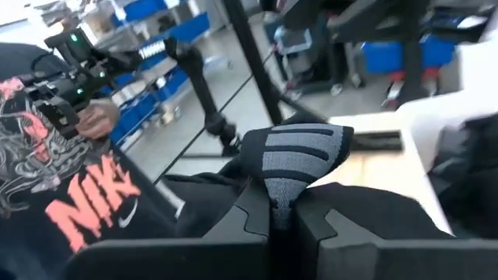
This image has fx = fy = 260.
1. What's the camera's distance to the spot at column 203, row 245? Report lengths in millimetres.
34 mm
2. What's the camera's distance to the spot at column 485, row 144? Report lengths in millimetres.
323 mm
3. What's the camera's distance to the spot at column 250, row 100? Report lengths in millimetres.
3370 mm
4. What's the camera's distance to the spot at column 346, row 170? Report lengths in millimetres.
693 mm
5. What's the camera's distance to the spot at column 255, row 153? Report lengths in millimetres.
93 mm
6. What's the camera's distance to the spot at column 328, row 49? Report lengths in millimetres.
2597 mm
